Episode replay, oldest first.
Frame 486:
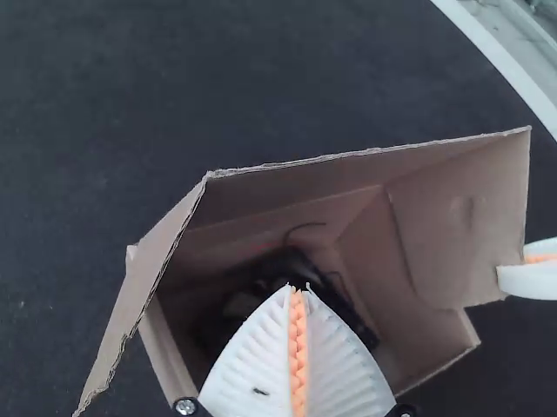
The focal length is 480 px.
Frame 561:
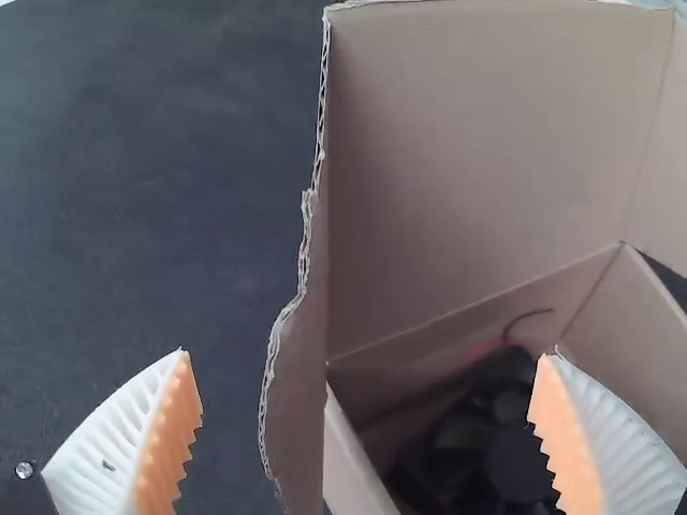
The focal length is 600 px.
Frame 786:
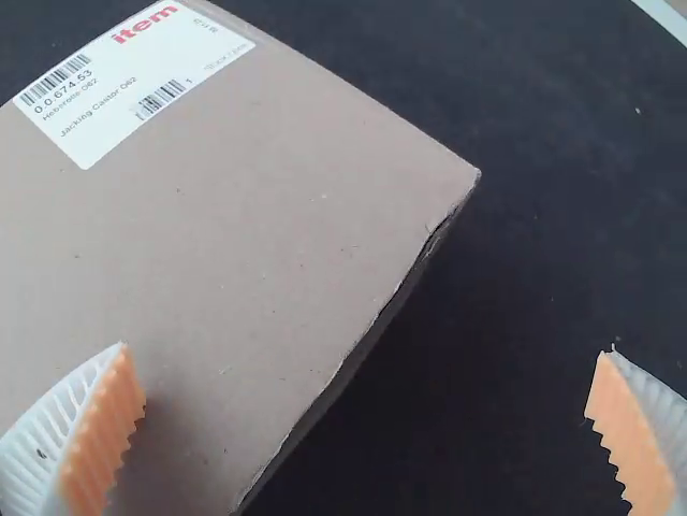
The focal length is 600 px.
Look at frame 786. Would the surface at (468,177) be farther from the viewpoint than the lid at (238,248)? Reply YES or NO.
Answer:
YES.
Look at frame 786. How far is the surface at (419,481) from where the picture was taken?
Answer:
0.205 m.
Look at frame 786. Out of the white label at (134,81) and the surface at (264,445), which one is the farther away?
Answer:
The white label at (134,81).
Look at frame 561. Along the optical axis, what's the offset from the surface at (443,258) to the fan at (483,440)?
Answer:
0.051 m.
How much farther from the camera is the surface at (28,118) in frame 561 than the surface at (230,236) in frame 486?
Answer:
0.123 m.
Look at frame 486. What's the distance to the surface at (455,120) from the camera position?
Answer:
0.552 m.
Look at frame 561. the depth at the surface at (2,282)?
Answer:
0.304 m.
